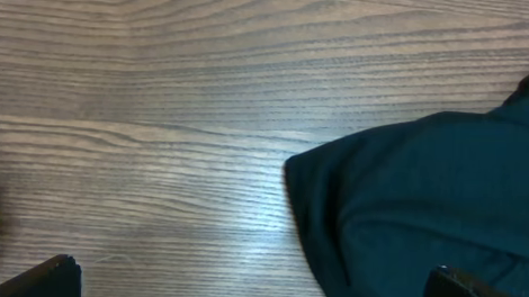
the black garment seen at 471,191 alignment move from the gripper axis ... Right: 15 cm, then down: 7 cm
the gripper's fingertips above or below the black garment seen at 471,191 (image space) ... Below
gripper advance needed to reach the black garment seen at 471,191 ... 15 cm
